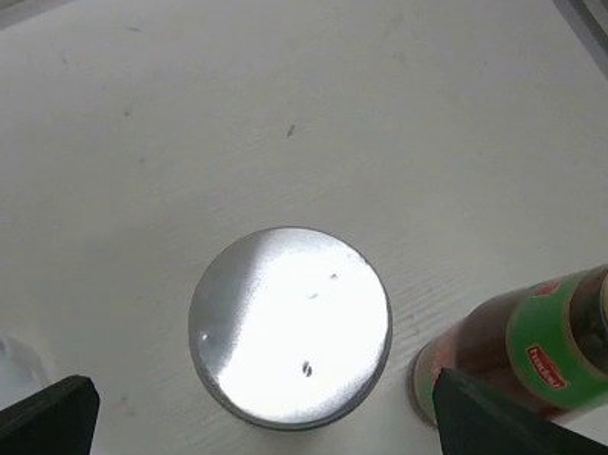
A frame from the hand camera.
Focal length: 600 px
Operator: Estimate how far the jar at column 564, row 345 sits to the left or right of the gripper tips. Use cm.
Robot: Right 8.1 cm
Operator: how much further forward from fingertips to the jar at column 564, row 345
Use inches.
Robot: 0.6 in
